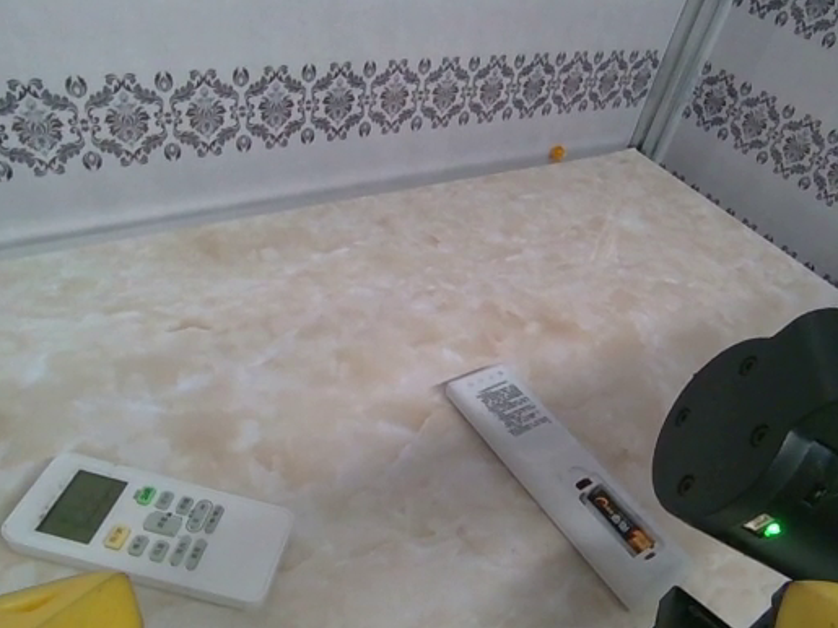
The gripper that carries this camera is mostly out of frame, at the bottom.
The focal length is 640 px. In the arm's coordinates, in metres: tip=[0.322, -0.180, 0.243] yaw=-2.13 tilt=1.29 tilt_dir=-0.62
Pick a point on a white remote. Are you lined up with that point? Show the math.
White remote: pixel (200, 542)
Where the gripper would land if lowered vertically: below the image
Gap right in the image ≈ -0.087 m
Gap up in the image ≈ 0.131 m
Image right, in the arm's axes = (cos(yaw), sin(yaw)) = (cos(-2.13), sin(-2.13)) = (-0.531, -0.848)
Image up, in the arm's axes = (-sin(yaw), cos(yaw)) = (0.848, -0.531)
Move = gap right × image right + gap up × image up = -0.087 × (-0.531, -0.848) + 0.131 × (0.848, -0.531) = (0.157, 0.004) m
New position = tip + move = (0.322, -0.180) + (0.157, 0.004) = (0.479, -0.176) m
Length of the move = √(0.157² + 0.004²) = 0.157 m
Lined up (within 0.02 m)? 0.157 ≥ 0.02, so no
